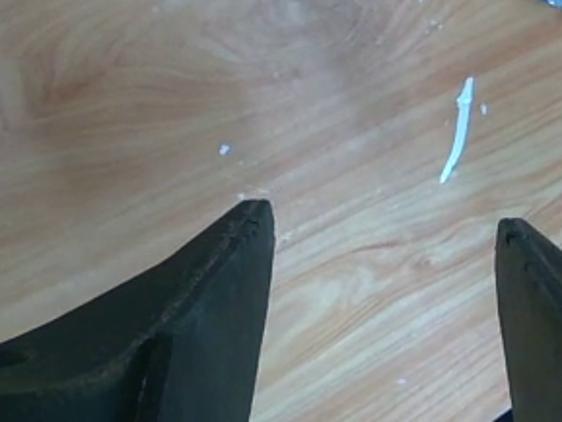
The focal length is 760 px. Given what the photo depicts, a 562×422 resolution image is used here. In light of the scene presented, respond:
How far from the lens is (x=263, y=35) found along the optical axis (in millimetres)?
202

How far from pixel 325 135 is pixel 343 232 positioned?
0.103 feet

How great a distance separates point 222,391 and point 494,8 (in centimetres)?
15.5

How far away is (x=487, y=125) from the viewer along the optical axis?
23.3 centimetres

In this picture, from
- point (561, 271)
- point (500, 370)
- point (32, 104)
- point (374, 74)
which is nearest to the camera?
point (561, 271)

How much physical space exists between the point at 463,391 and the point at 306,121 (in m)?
0.117

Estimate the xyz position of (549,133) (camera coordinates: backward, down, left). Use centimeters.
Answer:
(-24.2, -2.5, -8.9)

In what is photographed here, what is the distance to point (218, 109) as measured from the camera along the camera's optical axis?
0.674 ft

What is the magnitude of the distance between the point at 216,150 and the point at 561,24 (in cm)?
11.6

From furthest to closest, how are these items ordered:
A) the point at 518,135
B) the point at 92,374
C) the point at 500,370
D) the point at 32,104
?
the point at 500,370
the point at 518,135
the point at 32,104
the point at 92,374

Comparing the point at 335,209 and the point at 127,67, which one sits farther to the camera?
the point at 335,209

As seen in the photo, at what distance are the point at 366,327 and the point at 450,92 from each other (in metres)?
0.079

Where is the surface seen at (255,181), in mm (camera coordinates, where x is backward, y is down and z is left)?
(-216, -8, 7)

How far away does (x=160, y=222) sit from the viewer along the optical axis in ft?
0.694

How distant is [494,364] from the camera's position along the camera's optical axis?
0.267 meters

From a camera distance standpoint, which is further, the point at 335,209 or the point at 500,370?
the point at 500,370

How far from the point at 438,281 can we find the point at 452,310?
0.013m

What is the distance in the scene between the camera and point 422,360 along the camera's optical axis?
25.6 cm

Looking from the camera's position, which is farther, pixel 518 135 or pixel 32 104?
pixel 518 135

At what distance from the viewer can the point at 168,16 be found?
0.193 meters

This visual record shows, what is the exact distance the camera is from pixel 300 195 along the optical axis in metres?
0.221

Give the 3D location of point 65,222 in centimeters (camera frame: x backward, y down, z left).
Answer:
(-20.4, 0.3, 5.4)

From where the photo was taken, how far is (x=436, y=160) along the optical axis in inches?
9.12
